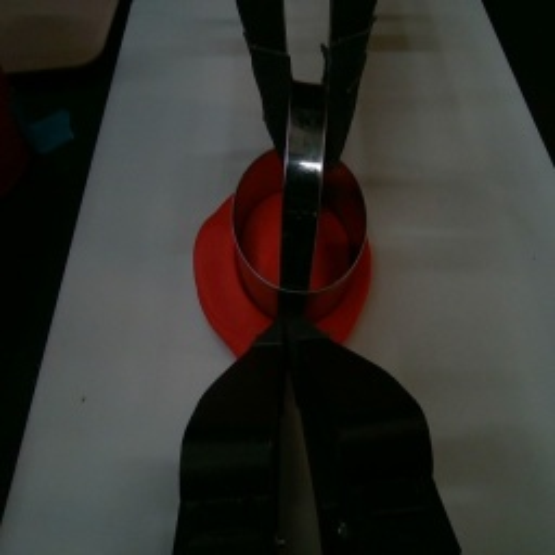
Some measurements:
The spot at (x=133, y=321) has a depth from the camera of 0.158 meters.
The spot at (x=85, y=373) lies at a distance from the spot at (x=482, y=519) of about 0.168 meters.
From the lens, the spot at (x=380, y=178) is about 0.189 meters away.
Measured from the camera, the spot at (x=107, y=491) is 0.132 meters away.
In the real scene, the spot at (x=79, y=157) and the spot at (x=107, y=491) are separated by 0.142 meters, point to point.
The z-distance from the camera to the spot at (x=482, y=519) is 0.127 meters.
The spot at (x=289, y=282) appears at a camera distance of 0.134 meters.
